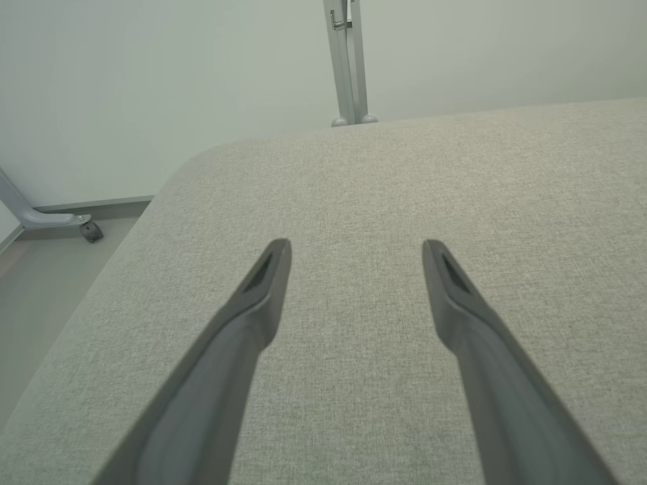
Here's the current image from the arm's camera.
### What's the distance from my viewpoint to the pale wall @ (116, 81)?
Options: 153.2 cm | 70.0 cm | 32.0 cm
70.0 cm

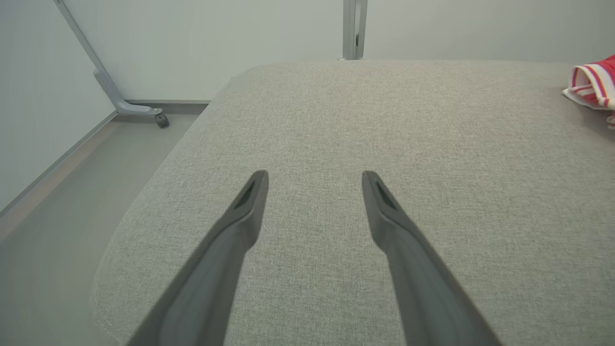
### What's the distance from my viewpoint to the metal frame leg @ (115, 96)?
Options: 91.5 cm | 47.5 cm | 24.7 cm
91.5 cm

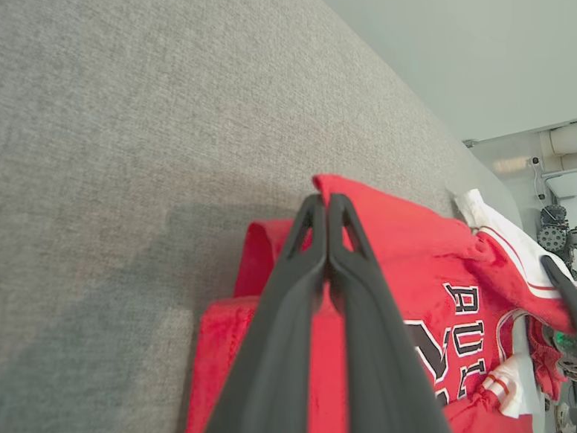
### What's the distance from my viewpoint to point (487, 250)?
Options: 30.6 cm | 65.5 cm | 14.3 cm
30.6 cm

